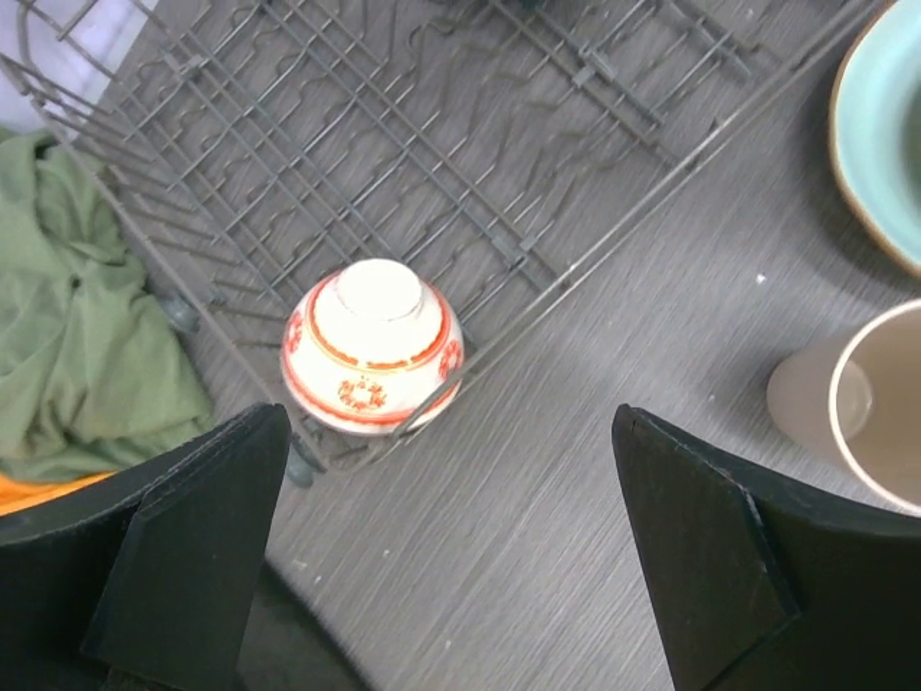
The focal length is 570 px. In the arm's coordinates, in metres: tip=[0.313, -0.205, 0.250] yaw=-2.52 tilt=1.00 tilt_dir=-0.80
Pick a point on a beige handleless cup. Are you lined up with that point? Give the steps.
Beige handleless cup: at (874, 399)
Spot straight below the gripper: (533, 412)
Gap right in the picture ≈ 0.203 m
Gap up in the picture ≈ 0.007 m
Picture right, in the arm's axes = (cos(yaw), sin(yaw)) = (cos(-2.52), sin(-2.52)) = (-0.813, -0.582)
Picture up, in the arm's axes = (-sin(yaw), cos(yaw)) = (0.582, -0.813)
Move = gap right × picture right + gap up × picture up = 0.203 × (-0.813, -0.582) + 0.007 × (0.582, -0.813) = (-0.161, -0.124) m
Goal = tip + move = (0.313, -0.205) + (-0.161, -0.124) = (0.152, -0.329) m
Length of the move = √((-0.161)² + (-0.124)²) = 0.203 m
Lined up (within 0.02 m)? 0.203 ≥ 0.02, so no
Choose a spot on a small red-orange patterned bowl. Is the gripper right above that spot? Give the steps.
Small red-orange patterned bowl: at (371, 344)
Spot straight below the gripper: (533, 412)
Gap right in the picture ≈ -0.077 m
Gap up in the picture ≈ 0.037 m
Picture right, in the arm's axes = (cos(yaw), sin(yaw)) = (cos(-2.52), sin(-2.52)) = (-0.813, -0.582)
Picture up, in the arm's axes = (-sin(yaw), cos(yaw)) = (0.582, -0.813)
Move = gap right × picture right + gap up × picture up = -0.077 × (-0.813, -0.582) + 0.037 × (0.582, -0.813) = (0.084, 0.015) m
Goal = tip + move = (0.313, -0.205) + (0.084, 0.015) = (0.397, -0.190) m
Length of the move = √(0.084² + 0.015²) = 0.085 m
Lined up (within 0.02 m)? 0.085 ≥ 0.02, so no
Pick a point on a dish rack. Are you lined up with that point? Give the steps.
Dish rack: at (282, 140)
Spot straight below the gripper: (533, 412)
Gap right in the picture ≈ -0.184 m
Gap up in the picture ≈ 0.205 m
Picture right, in the arm's axes = (cos(yaw), sin(yaw)) = (cos(-2.52), sin(-2.52)) = (-0.813, -0.582)
Picture up, in the arm's axes = (-sin(yaw), cos(yaw)) = (0.582, -0.813)
Move = gap right × picture right + gap up × picture up = -0.184 × (-0.813, -0.582) + 0.205 × (0.582, -0.813) = (0.269, -0.060) m
Goal = tip + move = (0.313, -0.205) + (0.269, -0.060) = (0.582, -0.265) m
Length of the move = √(0.269² + (-0.060)²) = 0.276 m
Lined up (within 0.02 m)? 0.276 ≥ 0.02, so no
